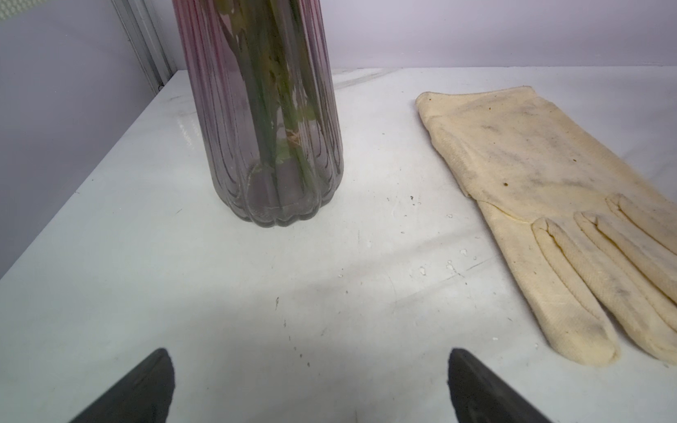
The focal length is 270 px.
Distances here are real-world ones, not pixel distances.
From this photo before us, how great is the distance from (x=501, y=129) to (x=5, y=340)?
0.41 m

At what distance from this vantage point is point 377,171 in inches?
9.68

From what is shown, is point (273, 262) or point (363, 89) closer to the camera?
point (273, 262)

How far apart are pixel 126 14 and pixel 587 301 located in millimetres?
511

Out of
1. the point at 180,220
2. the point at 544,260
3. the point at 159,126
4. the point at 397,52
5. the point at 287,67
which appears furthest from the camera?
the point at 397,52

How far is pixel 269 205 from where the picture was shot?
188mm

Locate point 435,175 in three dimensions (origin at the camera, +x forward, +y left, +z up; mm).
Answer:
(245, -82, 29)

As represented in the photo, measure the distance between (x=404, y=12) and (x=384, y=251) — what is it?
1.021ft

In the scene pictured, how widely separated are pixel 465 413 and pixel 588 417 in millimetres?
100

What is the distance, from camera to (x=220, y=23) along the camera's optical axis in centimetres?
11.8

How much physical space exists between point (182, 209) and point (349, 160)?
15.1 centimetres

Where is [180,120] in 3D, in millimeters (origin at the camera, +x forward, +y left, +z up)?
(298, 181, 97)

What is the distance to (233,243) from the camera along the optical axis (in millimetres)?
198

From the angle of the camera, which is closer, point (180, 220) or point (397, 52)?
point (180, 220)

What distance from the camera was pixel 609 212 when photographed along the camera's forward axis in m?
0.21

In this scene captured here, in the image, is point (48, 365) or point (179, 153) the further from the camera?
point (179, 153)

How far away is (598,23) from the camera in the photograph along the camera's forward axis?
365 millimetres

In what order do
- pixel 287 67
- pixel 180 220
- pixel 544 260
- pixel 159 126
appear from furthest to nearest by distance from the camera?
pixel 159 126
pixel 180 220
pixel 544 260
pixel 287 67

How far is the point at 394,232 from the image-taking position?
0.21m

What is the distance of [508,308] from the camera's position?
174mm

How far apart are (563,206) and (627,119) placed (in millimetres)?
167

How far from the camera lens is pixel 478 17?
361 millimetres

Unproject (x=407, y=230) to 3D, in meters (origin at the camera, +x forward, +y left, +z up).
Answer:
(0.207, -0.050, -0.013)
